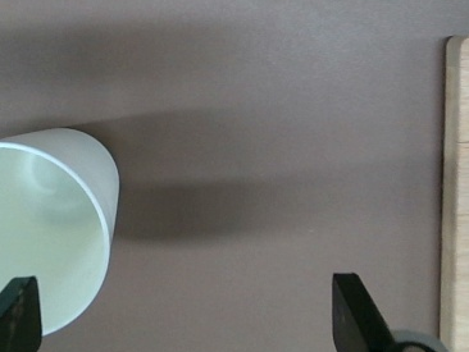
[INFO] measured fingertip distance to the cup at (8, 209) (cm): 12.1
